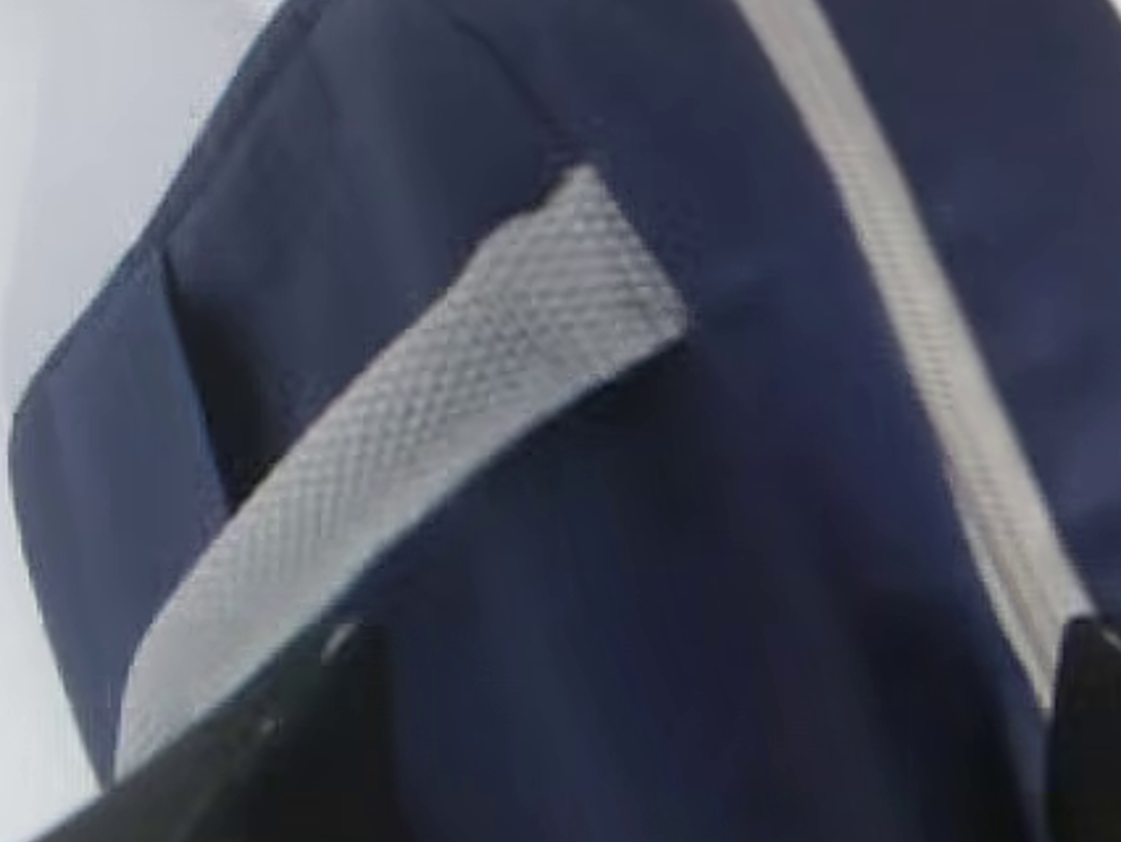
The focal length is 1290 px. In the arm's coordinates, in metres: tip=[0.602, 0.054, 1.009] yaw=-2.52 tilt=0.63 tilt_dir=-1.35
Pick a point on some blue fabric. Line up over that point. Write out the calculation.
Blue fabric: at (724, 572)
Spot straight below the gripper: (729, 752)
Error right in the picture ≈ -0.003 m
Error up in the picture ≈ 0.017 m
Picture right, in the arm's axes = (cos(yaw), sin(yaw)) = (cos(-2.52), sin(-2.52)) = (-0.813, -0.582)
Picture up, in the arm's axes = (-sin(yaw), cos(yaw)) = (0.582, -0.813)
Move = error right × picture right + error up × picture up = -0.003 × (-0.813, -0.582) + 0.017 × (0.582, -0.813) = (0.012, -0.012) m
New position = tip + move = (0.602, 0.054) + (0.012, -0.012) = (0.614, 0.042) m
Distance to move = √(0.012² + (-0.012)²) = 0.017 m
Lined up already (within 0.02 m)? 0.017 < 0.02, so yes
